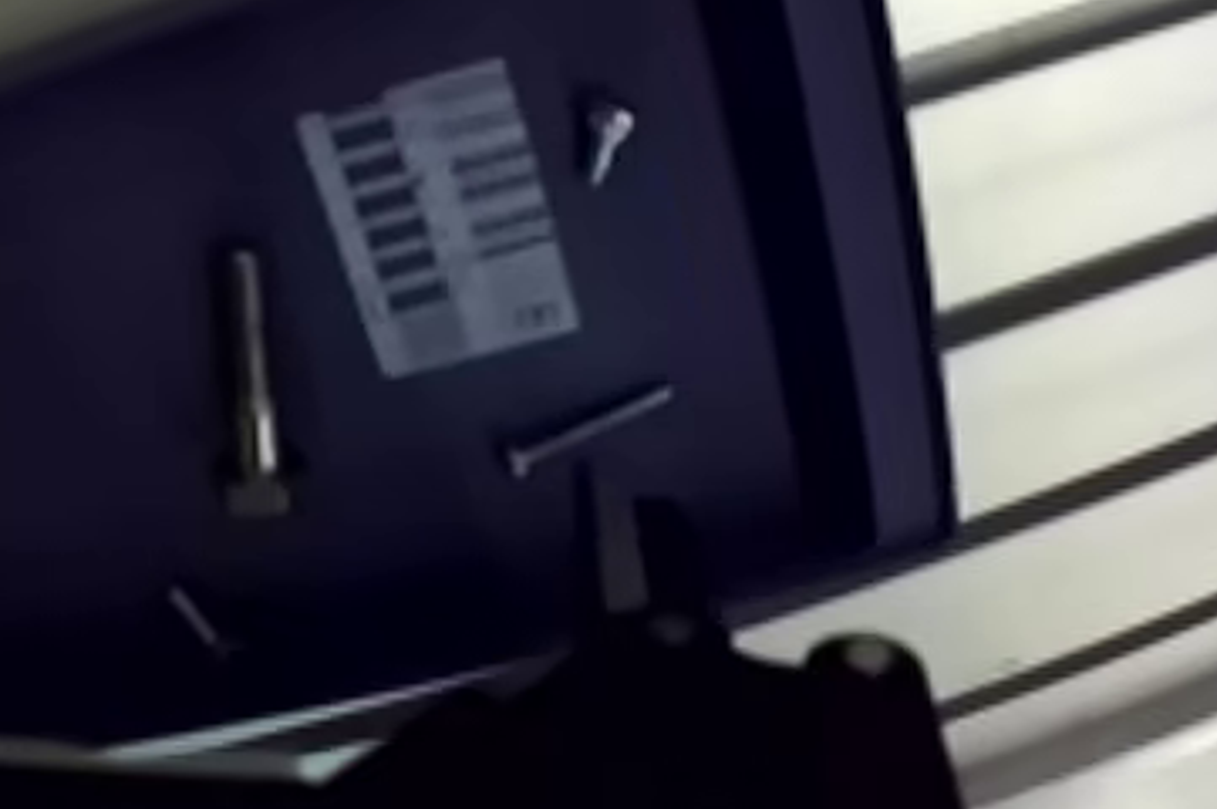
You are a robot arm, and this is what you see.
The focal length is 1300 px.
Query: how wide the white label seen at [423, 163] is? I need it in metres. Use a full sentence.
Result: From the image, the width of the white label seen at [423, 163] is estimated at 0.04 metres.
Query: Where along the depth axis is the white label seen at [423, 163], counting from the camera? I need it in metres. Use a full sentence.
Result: Seen from the camera, the white label seen at [423, 163] lies at a depth of 0.21 metres.
